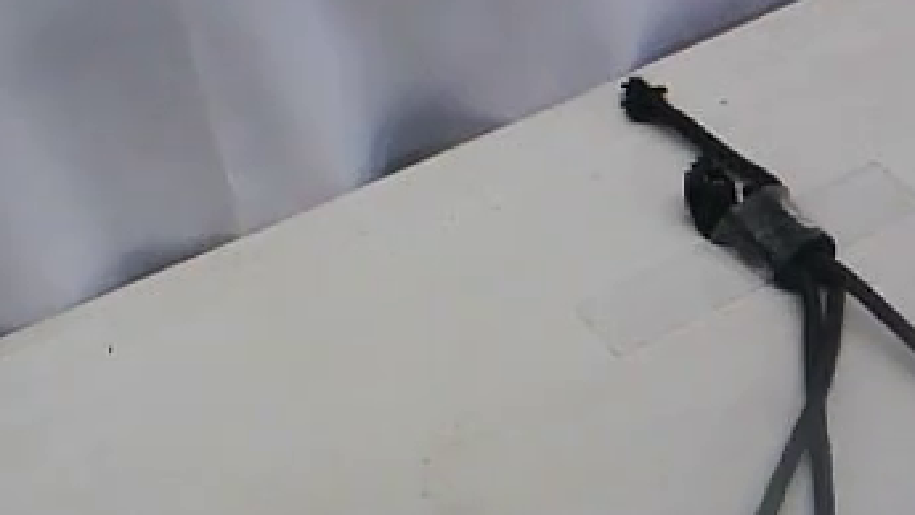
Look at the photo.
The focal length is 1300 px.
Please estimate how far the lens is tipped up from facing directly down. 44°
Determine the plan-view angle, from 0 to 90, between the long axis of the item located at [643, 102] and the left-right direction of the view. 58°
